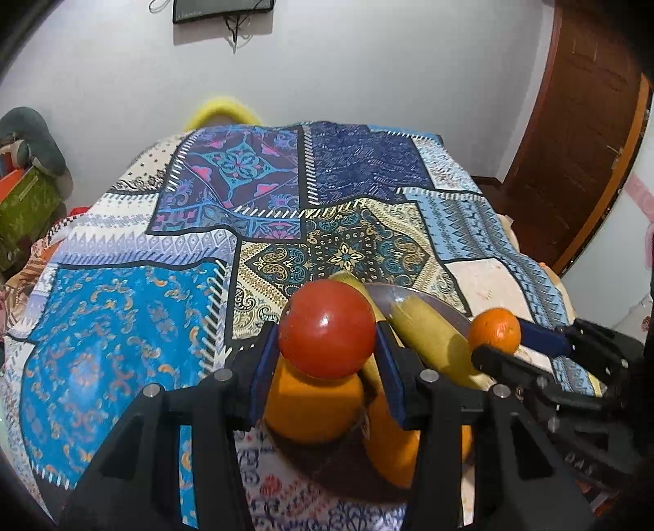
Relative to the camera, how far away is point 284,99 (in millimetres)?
938

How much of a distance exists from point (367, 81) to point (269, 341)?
1.266 meters

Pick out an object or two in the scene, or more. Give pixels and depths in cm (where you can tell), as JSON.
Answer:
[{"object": "red tomato", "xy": [327, 329], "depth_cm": 9.7}, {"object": "wooden door", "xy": [580, 135]}, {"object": "patterned patchwork blanket", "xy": [245, 196], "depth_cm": 30.5}]

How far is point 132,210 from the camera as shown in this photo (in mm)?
245

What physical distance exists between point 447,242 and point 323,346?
274 mm

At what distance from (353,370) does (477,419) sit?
0.191 feet

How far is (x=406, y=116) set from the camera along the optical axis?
1.156m

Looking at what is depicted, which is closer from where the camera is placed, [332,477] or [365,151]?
[332,477]

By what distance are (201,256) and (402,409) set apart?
228 millimetres

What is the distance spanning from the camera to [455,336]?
16.8cm

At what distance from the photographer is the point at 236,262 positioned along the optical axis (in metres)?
0.245

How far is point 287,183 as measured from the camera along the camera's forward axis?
341mm

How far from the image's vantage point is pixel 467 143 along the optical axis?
4.612 ft

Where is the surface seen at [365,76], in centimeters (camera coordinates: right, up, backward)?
(17.8, 88.3, -94.0)

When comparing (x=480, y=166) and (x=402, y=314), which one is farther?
(x=480, y=166)

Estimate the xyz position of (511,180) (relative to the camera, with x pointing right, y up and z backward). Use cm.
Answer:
(150.4, 67.6, -157.1)

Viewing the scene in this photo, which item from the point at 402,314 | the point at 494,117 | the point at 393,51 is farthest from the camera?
the point at 494,117

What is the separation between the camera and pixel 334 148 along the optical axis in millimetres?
397
